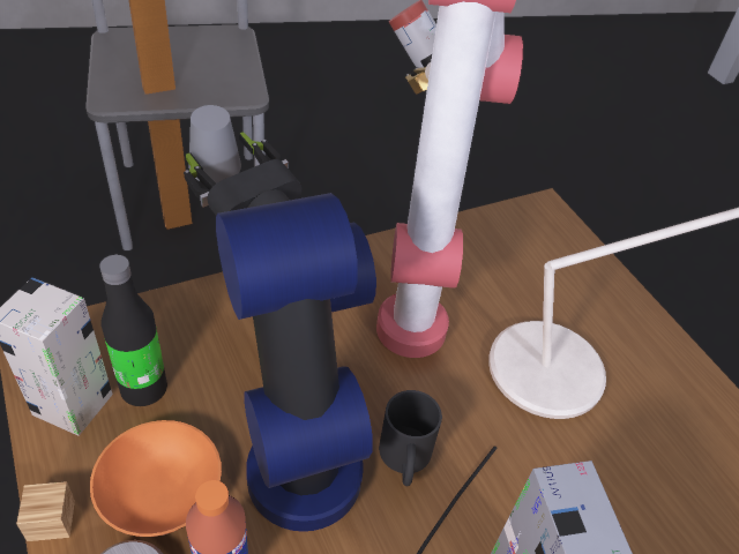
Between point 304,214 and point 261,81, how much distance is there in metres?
1.30

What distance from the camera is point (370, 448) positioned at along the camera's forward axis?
782 mm

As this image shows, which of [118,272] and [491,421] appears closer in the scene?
[118,272]

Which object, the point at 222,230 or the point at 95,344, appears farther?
the point at 95,344

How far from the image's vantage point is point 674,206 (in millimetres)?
2419

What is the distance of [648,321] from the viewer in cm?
111.6

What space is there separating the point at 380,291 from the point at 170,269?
42.63 inches

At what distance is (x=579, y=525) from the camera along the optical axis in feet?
2.10

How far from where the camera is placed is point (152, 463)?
34.65 inches

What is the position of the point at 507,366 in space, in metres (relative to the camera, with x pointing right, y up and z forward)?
(0.191, -0.124, 1.011)

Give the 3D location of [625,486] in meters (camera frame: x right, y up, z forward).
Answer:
(0.322, -0.264, 0.918)

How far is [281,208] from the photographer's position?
0.69m

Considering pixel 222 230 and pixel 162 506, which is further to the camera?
pixel 162 506

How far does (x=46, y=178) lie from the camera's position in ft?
7.38

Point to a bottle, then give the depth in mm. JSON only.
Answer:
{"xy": [216, 522], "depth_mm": 687}

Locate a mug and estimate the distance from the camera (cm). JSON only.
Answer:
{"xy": [410, 421], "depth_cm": 93.7}

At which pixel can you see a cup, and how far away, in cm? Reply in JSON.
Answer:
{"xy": [214, 142], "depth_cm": 98.1}

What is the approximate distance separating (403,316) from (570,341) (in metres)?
0.25

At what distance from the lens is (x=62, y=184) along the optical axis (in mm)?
2236

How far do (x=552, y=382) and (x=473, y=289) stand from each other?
0.20 m
